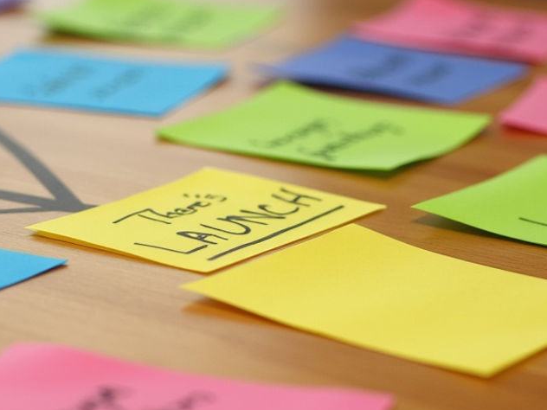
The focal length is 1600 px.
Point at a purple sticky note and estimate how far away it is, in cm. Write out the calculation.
Location: (397, 72)
Edge pixels: (265, 66), (521, 75)
Size in pixels = √((521 − 265)² + (75 − 66)²) = 256 px
Real size ≈ 8.8 cm
Distance from the camera = focal length × real size / size in pixels = 1600 × 8.8 / 256 = 55.0 cm
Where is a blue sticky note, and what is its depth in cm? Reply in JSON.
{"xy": [86, 82], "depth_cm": 54.0}
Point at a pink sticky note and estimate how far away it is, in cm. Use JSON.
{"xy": [477, 28], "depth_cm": 59.9}
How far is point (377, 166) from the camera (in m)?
0.459
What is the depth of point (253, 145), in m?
0.479
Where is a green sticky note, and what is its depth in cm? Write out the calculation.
Location: (330, 129)
Edge pixels: (161, 129), (482, 129)
Size in pixels = 482 − 161 = 321 px
Real size ≈ 9.9 cm
Distance from the camera = focal length × real size / size in pixels = 1600 × 9.9 / 321 = 49.3 cm
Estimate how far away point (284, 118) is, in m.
0.504
